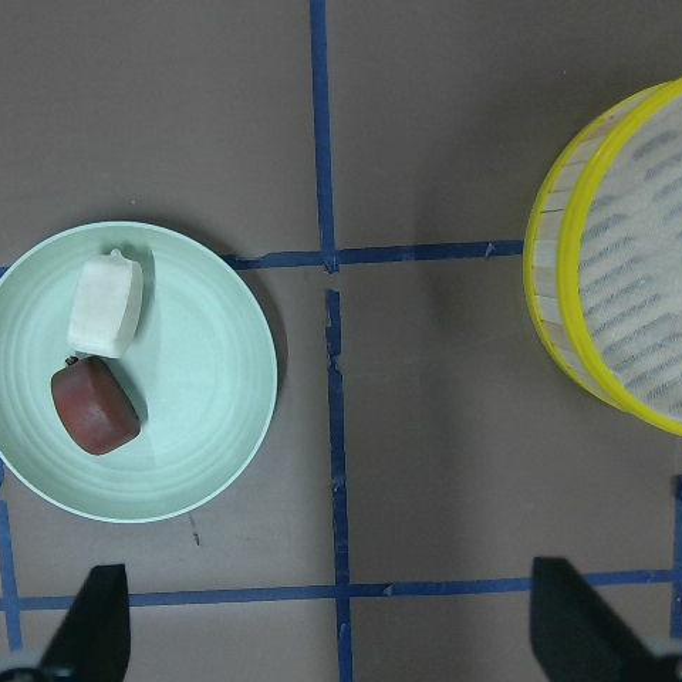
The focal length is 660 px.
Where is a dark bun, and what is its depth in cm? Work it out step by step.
Position in the image: (97, 405)
Endpoints: (68, 364), (116, 447)
Span in the image = √((116 - 68)² + (447 - 364)²) = 96 px
Physical span ≈ 6.2 cm
Depth = focal length × physical span / span in the image = 660 × 6.2 / 96 = 42.6 cm
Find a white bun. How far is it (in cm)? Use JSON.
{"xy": [104, 304], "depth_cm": 41.3}
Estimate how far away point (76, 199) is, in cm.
44.4
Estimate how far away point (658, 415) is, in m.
0.397
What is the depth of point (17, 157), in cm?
44.0
